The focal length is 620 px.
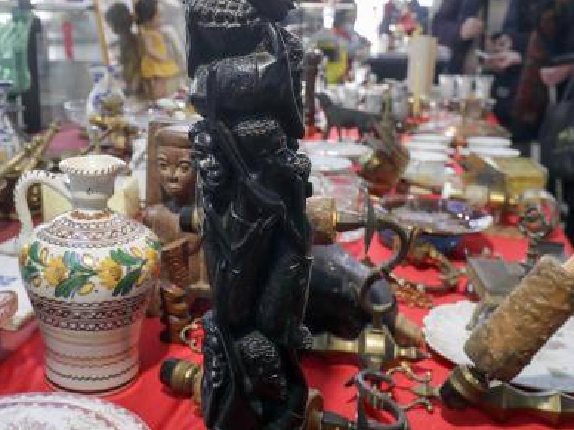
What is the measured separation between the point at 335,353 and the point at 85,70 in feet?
7.90

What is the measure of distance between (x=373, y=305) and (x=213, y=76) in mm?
475

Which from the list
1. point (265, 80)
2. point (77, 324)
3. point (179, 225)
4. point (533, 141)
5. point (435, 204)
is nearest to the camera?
point (265, 80)

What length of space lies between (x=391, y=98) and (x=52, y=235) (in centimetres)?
209

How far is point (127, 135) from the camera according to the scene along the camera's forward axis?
188 cm

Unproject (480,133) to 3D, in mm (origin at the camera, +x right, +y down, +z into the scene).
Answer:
(788, -347, 2739)

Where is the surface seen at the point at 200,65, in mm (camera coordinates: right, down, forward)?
(-95, -164, 665)

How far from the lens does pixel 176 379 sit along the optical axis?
93 centimetres

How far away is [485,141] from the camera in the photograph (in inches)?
100

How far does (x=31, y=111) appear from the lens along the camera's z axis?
235 cm

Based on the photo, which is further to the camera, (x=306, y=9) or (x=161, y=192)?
(x=306, y=9)

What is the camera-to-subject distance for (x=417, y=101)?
332cm

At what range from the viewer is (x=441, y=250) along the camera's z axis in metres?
1.52

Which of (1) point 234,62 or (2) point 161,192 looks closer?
(1) point 234,62

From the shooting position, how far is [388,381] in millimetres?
937

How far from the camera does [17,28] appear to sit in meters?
2.22

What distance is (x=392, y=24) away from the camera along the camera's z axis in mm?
6765

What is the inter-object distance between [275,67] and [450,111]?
9.21 feet

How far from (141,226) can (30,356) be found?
316mm

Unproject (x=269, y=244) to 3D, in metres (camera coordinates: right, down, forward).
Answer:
(-0.02, 0.03, 0.70)

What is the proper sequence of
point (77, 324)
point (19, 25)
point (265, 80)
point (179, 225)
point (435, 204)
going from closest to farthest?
point (265, 80) < point (77, 324) < point (179, 225) < point (435, 204) < point (19, 25)

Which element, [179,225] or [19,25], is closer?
[179,225]

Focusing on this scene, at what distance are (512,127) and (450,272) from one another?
2.18 meters
